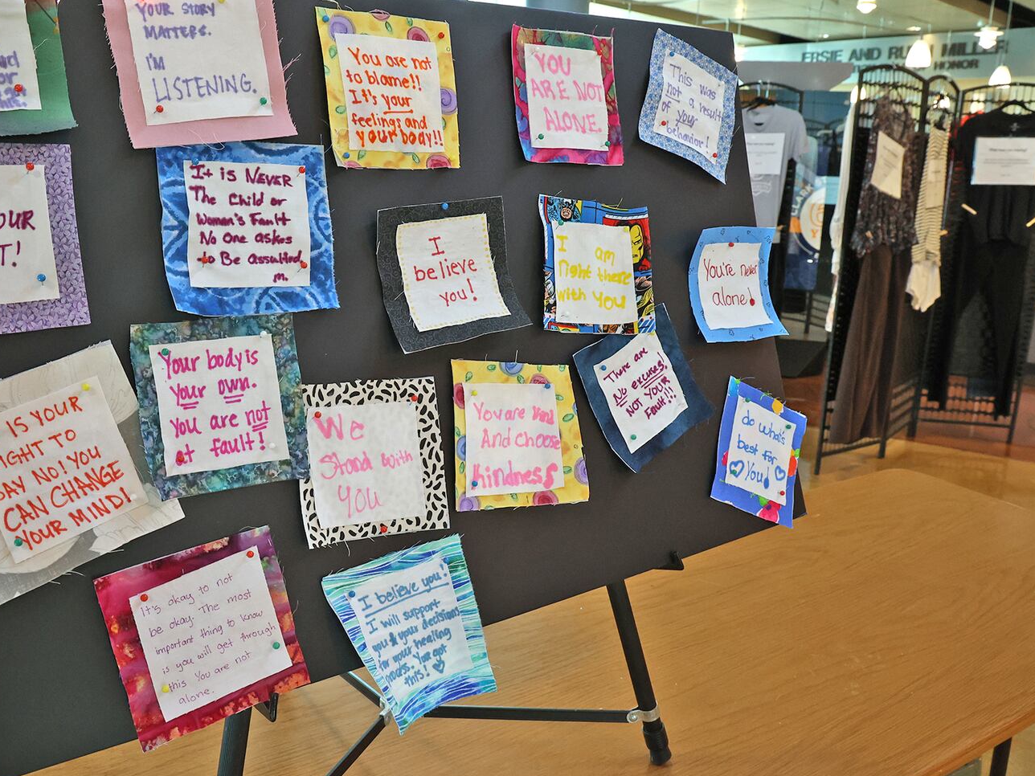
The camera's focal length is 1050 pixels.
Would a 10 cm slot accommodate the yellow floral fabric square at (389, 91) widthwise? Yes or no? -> No.
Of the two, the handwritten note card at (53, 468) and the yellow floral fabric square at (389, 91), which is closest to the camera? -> The handwritten note card.
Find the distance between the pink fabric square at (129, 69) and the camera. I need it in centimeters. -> About 94.8 cm.
